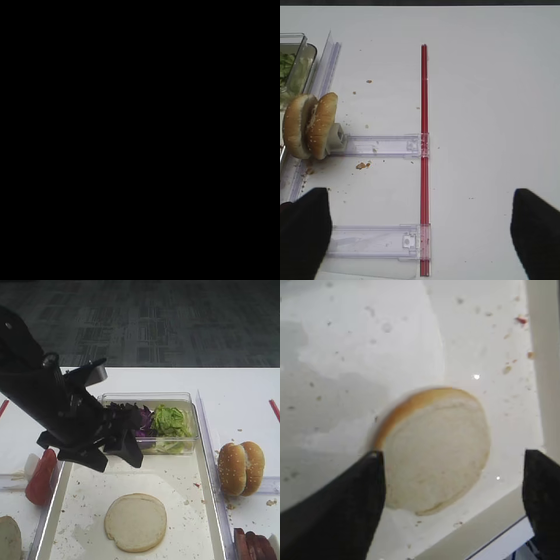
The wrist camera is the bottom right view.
Only counting the approach direction, the bun seen at (436,448) is forward of the fingertip plane by 90 millimeters.
The lateral offset of the bun seen at (436,448) from the gripper fingertips is 13 millimeters left.
